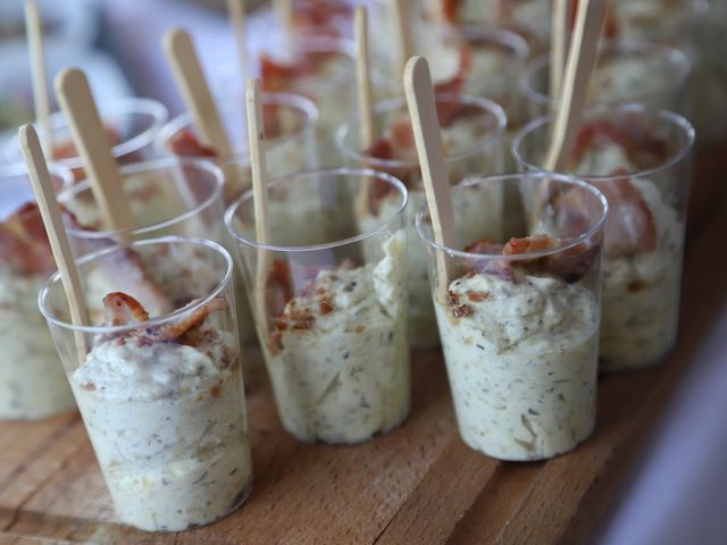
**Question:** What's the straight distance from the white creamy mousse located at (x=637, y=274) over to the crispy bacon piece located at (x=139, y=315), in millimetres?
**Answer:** 141

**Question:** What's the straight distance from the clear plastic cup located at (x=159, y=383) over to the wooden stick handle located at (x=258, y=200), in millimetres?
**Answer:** 57

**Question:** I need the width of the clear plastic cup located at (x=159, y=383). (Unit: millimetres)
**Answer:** 44

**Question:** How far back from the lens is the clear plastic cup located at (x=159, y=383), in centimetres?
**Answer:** 38.4

